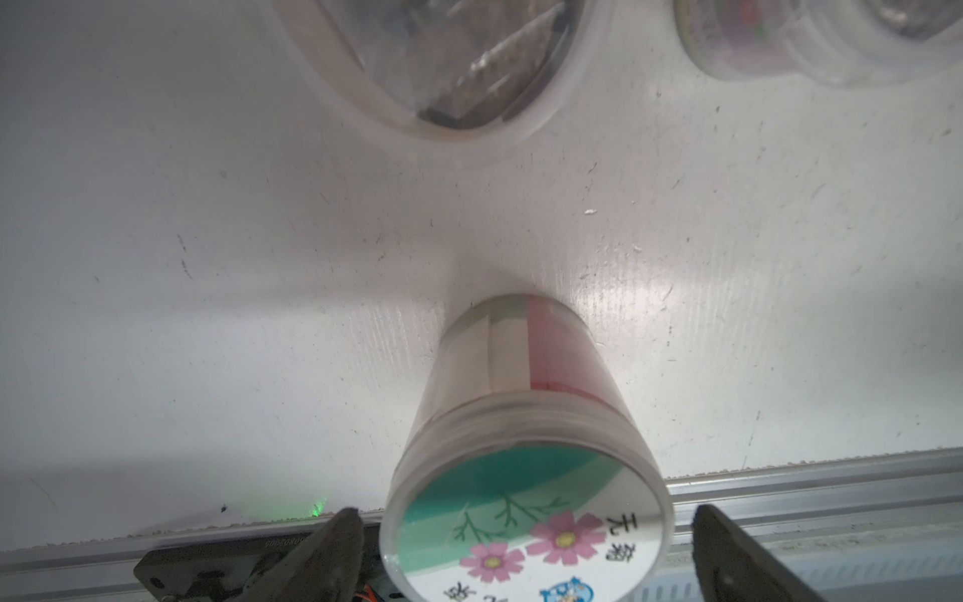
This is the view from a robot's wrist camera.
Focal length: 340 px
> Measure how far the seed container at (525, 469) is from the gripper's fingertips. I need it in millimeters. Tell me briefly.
It's 21 millimeters.
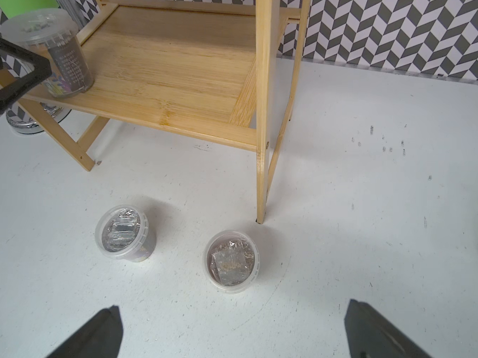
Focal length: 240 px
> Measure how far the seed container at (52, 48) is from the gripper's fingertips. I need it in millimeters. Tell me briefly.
It's 292 millimeters.
